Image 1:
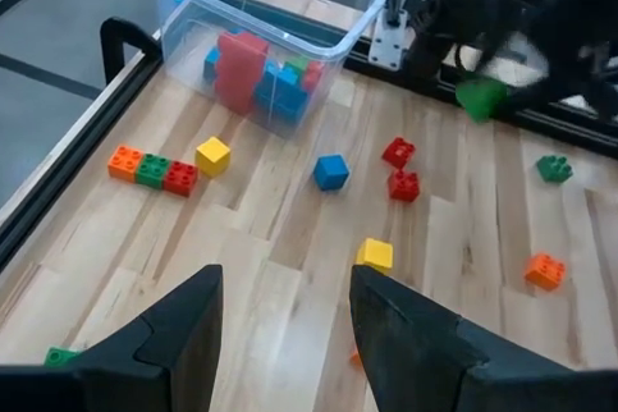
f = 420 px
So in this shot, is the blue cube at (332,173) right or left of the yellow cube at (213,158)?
Right.
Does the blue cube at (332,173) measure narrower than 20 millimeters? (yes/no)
No.
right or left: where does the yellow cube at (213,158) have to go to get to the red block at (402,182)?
Right.
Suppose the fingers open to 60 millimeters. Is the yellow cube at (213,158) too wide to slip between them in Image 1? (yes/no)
No.
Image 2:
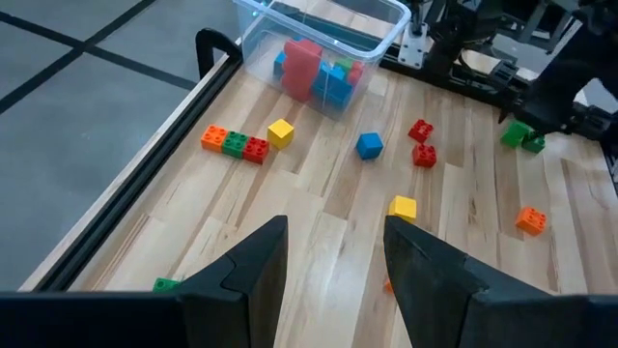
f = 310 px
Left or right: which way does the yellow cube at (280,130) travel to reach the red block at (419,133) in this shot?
Right.
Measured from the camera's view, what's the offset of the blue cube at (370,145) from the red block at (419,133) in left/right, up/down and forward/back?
Left: 97 millimeters, down: 26 millimeters, back: 55 millimeters.
